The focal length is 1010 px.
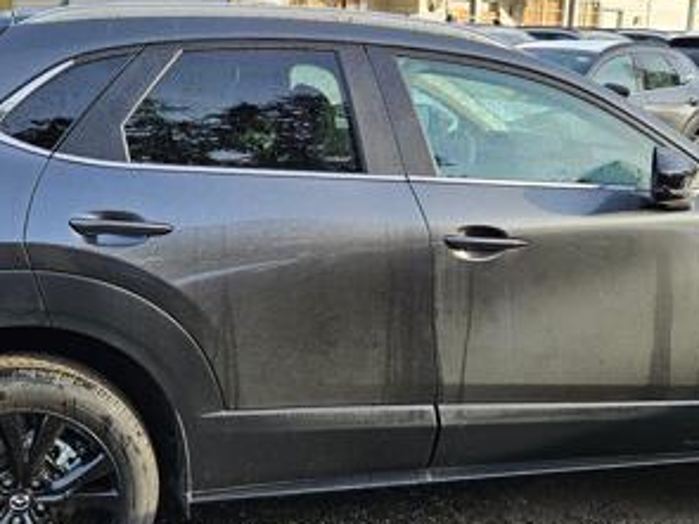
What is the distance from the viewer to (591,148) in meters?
3.34

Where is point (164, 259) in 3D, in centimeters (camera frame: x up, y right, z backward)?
(1, -51, -280)

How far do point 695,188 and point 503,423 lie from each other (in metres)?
1.02

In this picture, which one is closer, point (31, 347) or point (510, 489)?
point (31, 347)

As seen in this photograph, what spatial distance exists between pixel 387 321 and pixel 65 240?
962 mm

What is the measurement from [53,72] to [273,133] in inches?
25.7

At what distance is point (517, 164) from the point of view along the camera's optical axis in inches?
128

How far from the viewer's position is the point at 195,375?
2904mm

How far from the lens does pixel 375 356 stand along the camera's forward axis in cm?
305

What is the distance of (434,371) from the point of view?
3105 mm

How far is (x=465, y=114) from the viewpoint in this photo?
327 cm

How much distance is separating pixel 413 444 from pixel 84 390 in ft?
3.33

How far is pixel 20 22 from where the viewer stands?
9.83 feet

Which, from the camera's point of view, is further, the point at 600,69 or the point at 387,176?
the point at 600,69

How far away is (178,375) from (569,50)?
7.20 meters

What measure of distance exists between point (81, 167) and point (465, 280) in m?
1.17

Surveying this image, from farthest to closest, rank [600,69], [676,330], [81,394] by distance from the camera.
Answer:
[600,69] → [676,330] → [81,394]

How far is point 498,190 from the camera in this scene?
315 cm

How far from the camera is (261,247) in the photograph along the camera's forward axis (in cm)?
288

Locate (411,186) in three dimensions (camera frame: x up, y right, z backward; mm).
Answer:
(229, 186, -3062)

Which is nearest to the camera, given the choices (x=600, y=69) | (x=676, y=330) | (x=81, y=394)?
(x=81, y=394)

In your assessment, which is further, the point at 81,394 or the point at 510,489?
the point at 510,489

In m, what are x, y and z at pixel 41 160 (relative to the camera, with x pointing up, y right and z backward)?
(0.28, -0.84, -2.76)
